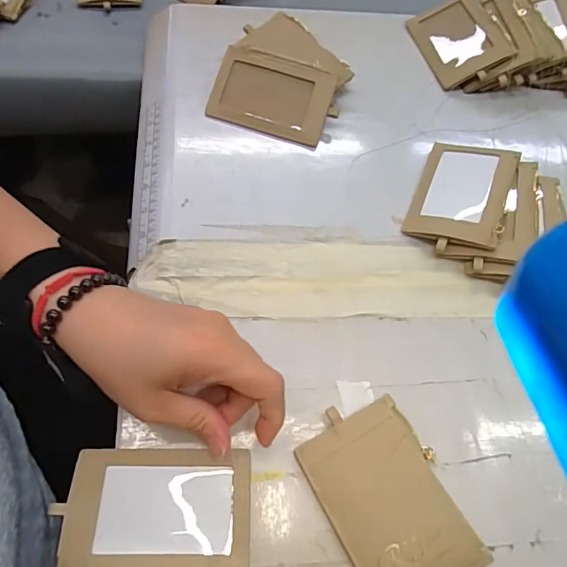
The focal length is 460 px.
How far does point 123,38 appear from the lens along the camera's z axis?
0.513 metres

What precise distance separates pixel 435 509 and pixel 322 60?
15.29 inches

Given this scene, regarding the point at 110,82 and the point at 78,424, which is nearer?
the point at 78,424

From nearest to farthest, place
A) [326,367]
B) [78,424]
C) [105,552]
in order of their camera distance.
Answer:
[105,552] < [326,367] < [78,424]

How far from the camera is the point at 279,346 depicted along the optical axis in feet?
1.129

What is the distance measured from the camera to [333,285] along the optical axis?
372 mm

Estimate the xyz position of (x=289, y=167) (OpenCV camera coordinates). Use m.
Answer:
(0.005, -0.106, 0.420)

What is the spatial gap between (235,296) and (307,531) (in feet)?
0.542

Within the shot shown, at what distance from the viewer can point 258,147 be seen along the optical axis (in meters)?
0.427

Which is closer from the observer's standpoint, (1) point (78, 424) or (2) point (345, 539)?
(2) point (345, 539)

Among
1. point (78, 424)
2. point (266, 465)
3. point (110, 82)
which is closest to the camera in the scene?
point (266, 465)

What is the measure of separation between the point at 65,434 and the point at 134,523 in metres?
0.155

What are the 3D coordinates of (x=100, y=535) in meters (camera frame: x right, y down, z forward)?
(-0.108, 0.148, 0.274)

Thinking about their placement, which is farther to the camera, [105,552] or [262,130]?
[262,130]

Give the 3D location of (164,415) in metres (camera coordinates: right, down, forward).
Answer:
(-0.068, 0.076, 0.265)

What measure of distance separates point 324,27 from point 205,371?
0.442 m

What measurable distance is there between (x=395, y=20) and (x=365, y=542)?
0.540 m

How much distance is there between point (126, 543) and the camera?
0.896 feet

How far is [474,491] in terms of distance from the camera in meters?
0.312

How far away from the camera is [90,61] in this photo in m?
0.496

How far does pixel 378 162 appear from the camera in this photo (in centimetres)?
43.9

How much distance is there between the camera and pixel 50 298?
251mm

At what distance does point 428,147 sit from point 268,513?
0.350 meters
